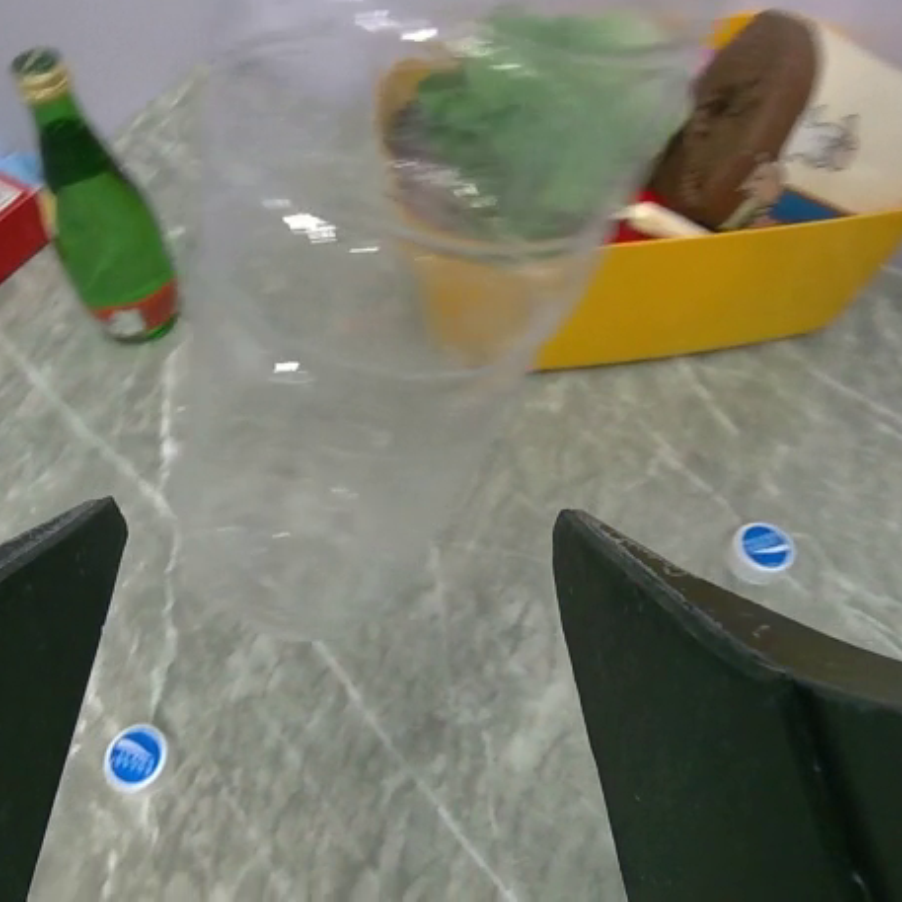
> Rotate this image 180 degrees: would the white cap at 764,551 then appear lower than the blue-and-white bottle cap at 137,752?
Yes.
> Were the blue-and-white bottle cap at 137,752 and the white cap at 764,551 swapped, would the camera then see the white cap at 764,551 to the left or right of the blue-and-white bottle cap at 137,752?
Left.
> After a quarter turn clockwise, is the white cap at 764,551 below or above the blue-and-white bottle cap at 137,752?
Below.
